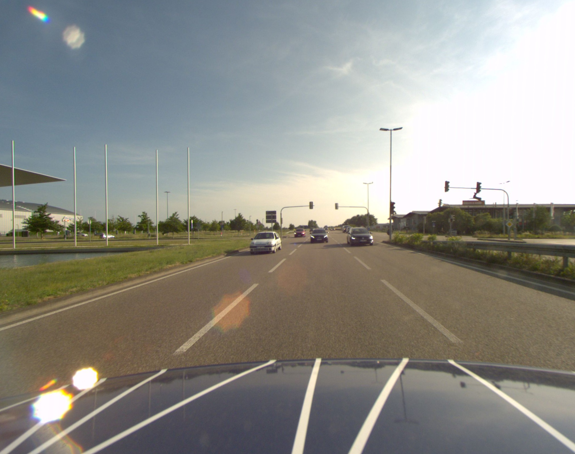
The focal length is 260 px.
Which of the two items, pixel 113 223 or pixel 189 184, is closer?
pixel 189 184

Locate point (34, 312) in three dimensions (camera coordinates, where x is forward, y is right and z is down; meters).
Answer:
(6.04, -5.16, 1.77)

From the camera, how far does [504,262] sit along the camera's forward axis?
798cm

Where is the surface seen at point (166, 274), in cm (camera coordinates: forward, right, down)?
(1042, -447, 182)

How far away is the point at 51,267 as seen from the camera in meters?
15.5

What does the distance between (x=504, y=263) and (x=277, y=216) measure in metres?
40.7

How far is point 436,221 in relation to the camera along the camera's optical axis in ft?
188

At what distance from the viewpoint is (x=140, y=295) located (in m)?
7.53

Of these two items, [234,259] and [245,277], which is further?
[234,259]

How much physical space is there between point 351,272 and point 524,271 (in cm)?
520

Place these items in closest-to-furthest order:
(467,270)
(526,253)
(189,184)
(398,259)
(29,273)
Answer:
(526,253)
(467,270)
(398,259)
(29,273)
(189,184)

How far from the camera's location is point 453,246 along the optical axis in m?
11.3

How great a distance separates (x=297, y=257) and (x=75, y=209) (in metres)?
32.6

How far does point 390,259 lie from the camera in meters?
12.1

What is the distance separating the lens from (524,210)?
61446mm

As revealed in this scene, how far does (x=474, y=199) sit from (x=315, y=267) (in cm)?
7127

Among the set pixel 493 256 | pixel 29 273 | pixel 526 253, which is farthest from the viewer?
pixel 29 273

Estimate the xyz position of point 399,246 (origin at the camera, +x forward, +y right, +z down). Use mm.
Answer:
(17879, 8268, 1398)

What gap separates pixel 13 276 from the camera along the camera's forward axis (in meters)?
13.0

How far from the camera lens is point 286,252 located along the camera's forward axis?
58.3 feet

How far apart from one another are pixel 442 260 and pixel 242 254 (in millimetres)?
12495

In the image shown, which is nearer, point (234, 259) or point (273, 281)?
point (273, 281)

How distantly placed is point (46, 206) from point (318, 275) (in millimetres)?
87607
